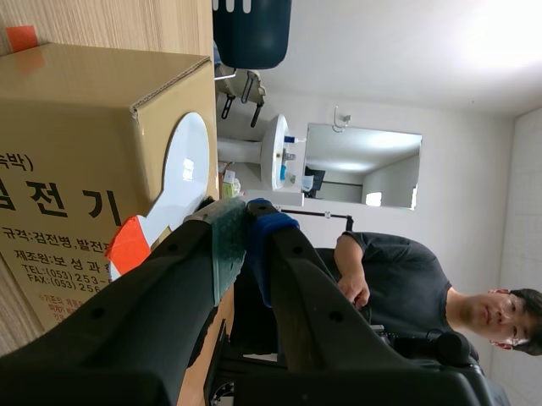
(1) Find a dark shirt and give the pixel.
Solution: (398, 288)
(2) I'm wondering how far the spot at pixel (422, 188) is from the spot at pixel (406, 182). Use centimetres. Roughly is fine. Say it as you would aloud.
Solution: Thirteen centimetres
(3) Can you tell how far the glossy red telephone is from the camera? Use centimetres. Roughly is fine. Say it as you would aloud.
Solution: Not found
